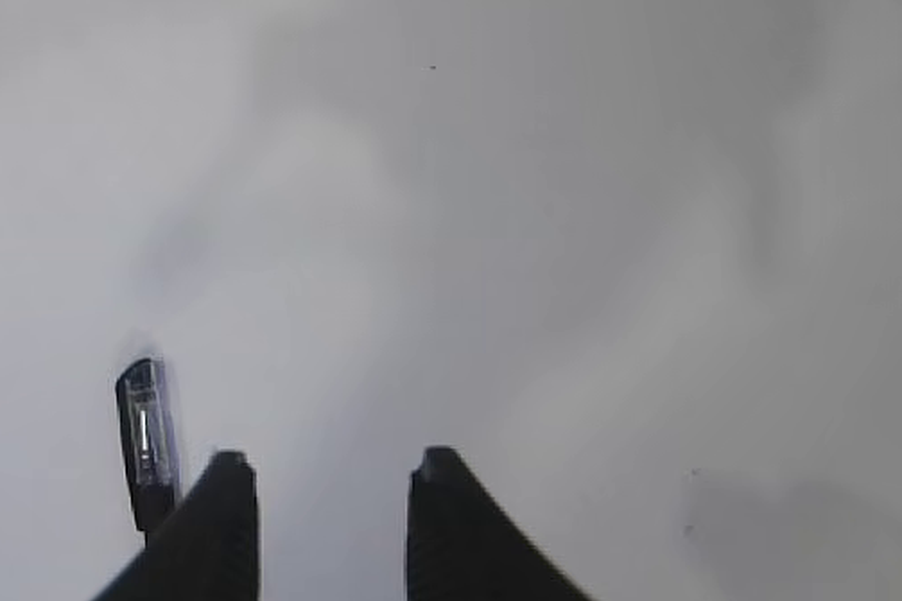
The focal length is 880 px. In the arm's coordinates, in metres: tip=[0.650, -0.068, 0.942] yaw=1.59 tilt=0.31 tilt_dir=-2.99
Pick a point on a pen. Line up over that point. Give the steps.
Pen: pixel (149, 467)
Where the gripper would land: (341, 313)
Offset right in the image: about -0.058 m
Offset up in the image: about -0.046 m
Image right, in the arm's axes = (cos(yaw), sin(yaw)) = (cos(1.59), sin(1.59)) = (-0.019, 1.000)
Image up, in the arm's axes = (-sin(yaw), cos(yaw)) = (-1.000, -0.019)
Move = offset right * image right + offset up * image up = -0.058 * (-0.019, 1.000) + (-0.046) * (-1.000, -0.019) = (0.047, -0.057) m
New position = tip + move = (0.650, -0.068) + (0.047, -0.057) = (0.697, -0.125) m
Length of the move = sqrt(0.047^2 + (-0.057)^2) = 0.074 m
Lined up to begin with (within 0.02 m)? 0.074 >= 0.02, so no
